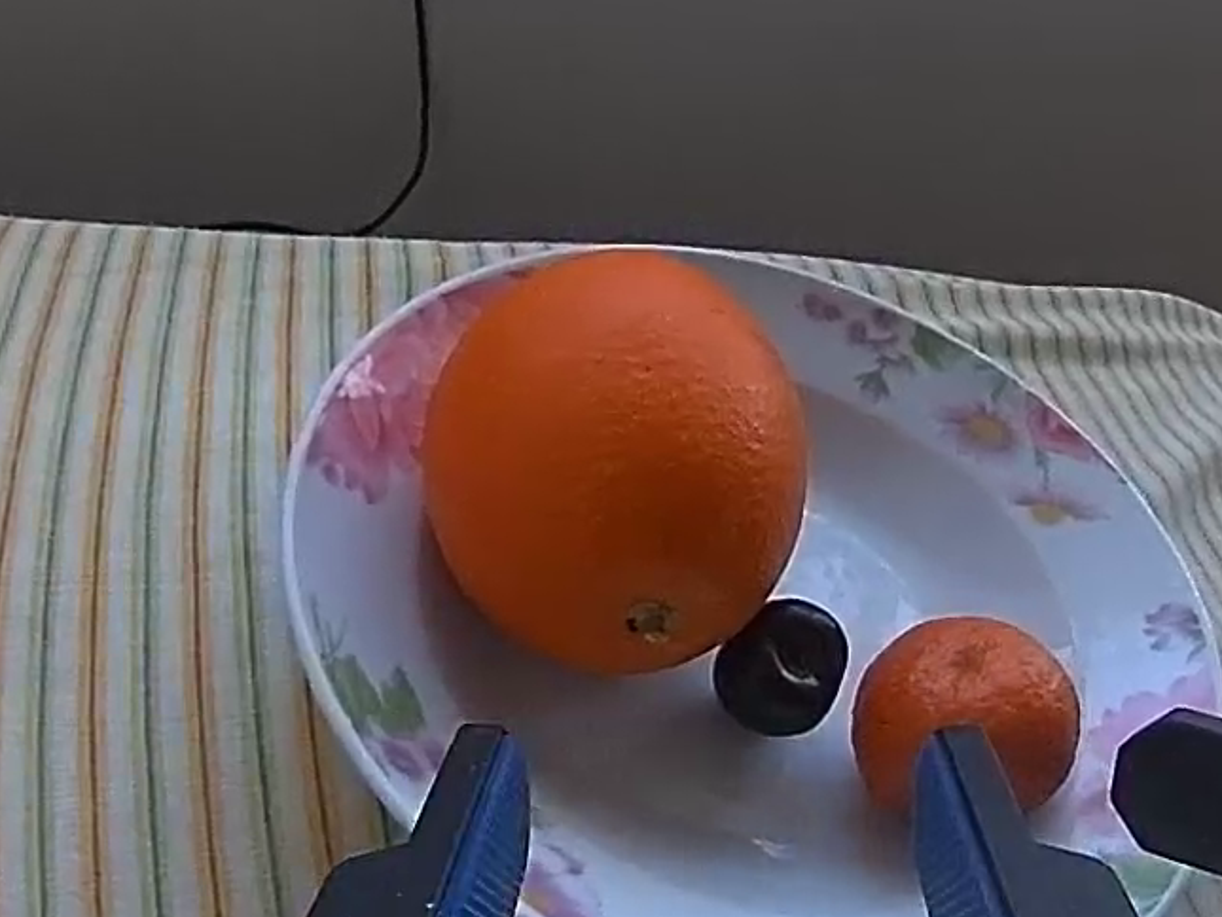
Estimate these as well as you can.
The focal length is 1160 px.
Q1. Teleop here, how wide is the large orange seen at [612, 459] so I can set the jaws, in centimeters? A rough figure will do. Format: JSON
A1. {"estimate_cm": 6}

